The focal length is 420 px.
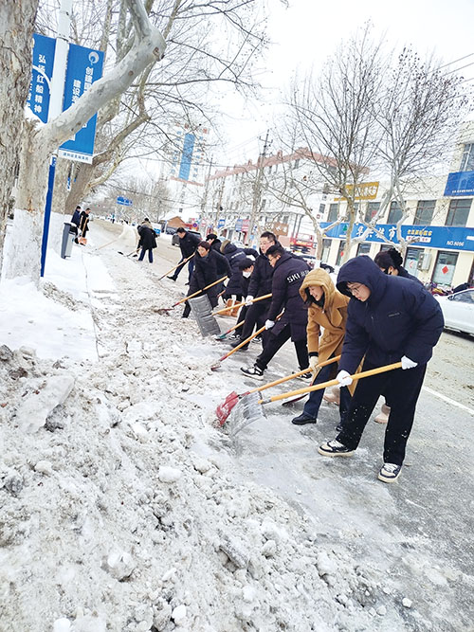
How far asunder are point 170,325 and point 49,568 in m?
5.43

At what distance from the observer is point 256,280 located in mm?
6379

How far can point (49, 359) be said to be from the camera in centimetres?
365

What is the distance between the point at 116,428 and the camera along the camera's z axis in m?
2.70

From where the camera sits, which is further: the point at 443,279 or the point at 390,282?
the point at 443,279

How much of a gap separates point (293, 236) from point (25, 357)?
4134 centimetres

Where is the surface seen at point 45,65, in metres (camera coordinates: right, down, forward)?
(-2.99, -3.89, 6.52)

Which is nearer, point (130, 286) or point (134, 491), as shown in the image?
point (134, 491)

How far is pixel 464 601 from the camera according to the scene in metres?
2.22

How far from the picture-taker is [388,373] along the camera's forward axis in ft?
10.8

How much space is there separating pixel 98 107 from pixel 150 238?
428 inches

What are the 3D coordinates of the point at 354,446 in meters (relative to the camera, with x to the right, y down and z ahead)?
(0.98, 1.10, 3.51)

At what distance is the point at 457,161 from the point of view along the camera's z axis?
78.7 ft

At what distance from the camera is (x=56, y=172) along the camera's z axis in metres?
10.3

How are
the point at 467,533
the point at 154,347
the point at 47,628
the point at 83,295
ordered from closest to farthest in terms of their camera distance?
the point at 47,628 < the point at 467,533 < the point at 154,347 < the point at 83,295

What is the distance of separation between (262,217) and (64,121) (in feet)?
139

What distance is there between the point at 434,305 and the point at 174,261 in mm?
17158

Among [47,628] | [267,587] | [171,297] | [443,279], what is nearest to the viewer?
[47,628]

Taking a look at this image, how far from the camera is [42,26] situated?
9.84 metres

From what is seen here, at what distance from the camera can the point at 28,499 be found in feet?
5.79

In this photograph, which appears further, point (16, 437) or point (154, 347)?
point (154, 347)

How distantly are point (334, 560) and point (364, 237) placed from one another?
57.1 ft

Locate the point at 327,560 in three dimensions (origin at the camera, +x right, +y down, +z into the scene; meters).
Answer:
(0.49, 1.32, 2.26)
